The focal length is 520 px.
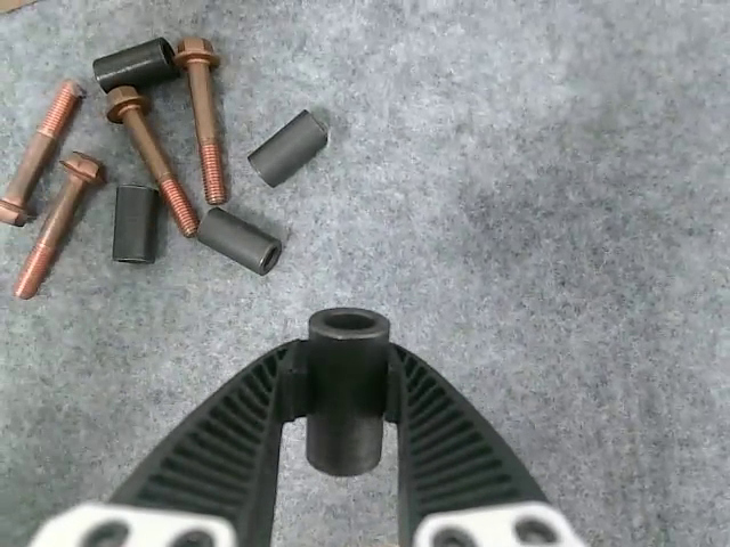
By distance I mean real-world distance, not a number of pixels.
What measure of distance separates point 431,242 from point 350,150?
2.19 inches

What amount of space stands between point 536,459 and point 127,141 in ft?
0.77

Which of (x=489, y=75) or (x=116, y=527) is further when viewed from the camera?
(x=489, y=75)

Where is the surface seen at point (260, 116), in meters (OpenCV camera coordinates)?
(-0.046, -0.070, 0.242)

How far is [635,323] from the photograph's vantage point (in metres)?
0.22

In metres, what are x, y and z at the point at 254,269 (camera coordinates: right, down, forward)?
(-0.046, 0.001, 0.225)

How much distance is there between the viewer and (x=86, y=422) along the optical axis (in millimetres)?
243

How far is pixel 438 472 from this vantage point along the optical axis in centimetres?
8.9

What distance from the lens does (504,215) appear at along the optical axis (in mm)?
225

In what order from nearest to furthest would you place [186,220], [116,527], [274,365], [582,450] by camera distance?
[116,527] → [274,365] → [582,450] → [186,220]

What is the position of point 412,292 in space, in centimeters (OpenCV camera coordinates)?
(2.3, 1.1, 22.8)

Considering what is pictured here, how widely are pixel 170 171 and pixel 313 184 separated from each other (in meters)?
0.07

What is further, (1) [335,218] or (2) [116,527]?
(1) [335,218]

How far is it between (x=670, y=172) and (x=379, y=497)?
0.18 metres

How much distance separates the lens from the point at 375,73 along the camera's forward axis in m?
0.24

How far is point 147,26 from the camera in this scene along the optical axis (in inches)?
9.88

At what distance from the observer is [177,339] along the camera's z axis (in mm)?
240

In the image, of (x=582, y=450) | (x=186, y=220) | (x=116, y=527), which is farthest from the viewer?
(x=186, y=220)

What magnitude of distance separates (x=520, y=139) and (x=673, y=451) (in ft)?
0.47

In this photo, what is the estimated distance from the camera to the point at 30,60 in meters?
0.26

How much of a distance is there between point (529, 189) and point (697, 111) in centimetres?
7.6

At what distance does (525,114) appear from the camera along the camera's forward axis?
227mm
